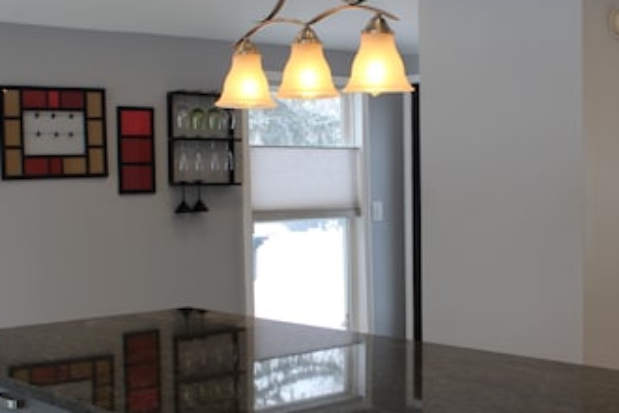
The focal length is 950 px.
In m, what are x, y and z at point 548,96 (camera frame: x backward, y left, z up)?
(-3.42, -0.87, 0.40)

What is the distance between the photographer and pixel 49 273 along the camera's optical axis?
5.01 metres

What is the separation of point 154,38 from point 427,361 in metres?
3.45

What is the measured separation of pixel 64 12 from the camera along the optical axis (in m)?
4.70

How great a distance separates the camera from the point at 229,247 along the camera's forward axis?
221 inches

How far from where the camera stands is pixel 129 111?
206 inches

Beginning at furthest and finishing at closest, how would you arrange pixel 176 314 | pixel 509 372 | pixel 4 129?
pixel 4 129
pixel 176 314
pixel 509 372

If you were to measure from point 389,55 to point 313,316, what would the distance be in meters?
3.95

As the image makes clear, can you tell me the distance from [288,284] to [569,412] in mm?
4204

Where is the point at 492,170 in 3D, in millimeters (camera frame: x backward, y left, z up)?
(-3620, -707, 137)

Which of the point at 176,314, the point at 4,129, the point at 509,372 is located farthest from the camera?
the point at 4,129

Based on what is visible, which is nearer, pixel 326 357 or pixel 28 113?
pixel 326 357

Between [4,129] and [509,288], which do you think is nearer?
[509,288]

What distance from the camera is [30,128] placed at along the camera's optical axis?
4932 mm

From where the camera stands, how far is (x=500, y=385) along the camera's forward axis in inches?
82.2

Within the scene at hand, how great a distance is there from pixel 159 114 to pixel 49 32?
733 millimetres

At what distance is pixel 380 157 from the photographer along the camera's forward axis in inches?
247

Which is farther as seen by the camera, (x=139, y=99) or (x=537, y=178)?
(x=139, y=99)

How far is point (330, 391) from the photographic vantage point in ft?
6.71

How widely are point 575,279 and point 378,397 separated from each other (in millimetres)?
1602

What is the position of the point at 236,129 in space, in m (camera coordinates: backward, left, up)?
(-5.60, 0.43, 0.45)

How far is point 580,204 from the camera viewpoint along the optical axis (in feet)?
11.0

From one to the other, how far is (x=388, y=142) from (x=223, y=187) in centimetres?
130
